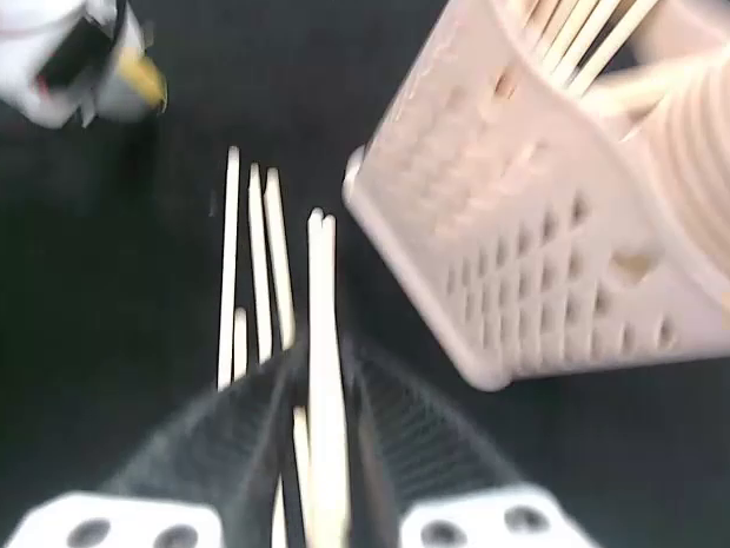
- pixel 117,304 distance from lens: 24.0 cm
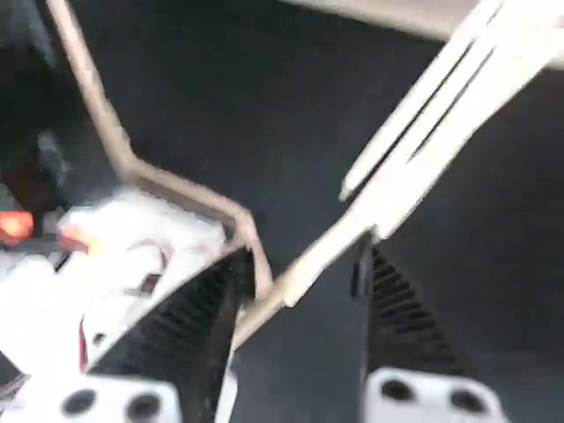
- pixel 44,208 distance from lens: 21.6 cm
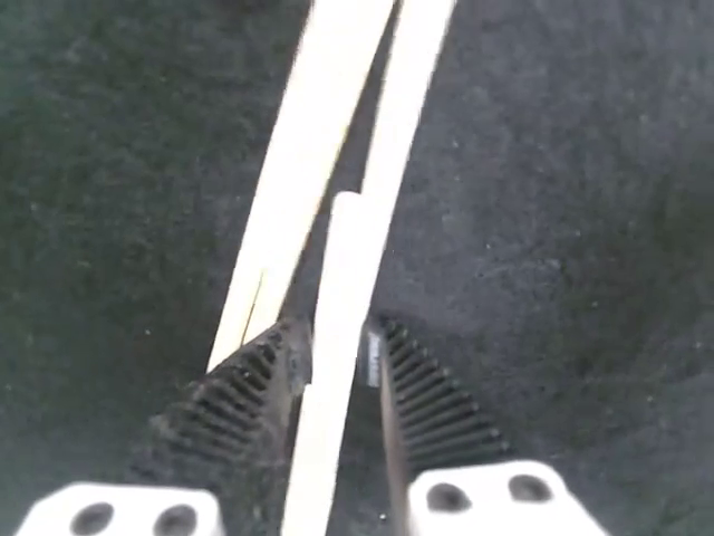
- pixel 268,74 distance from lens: 9.9 cm
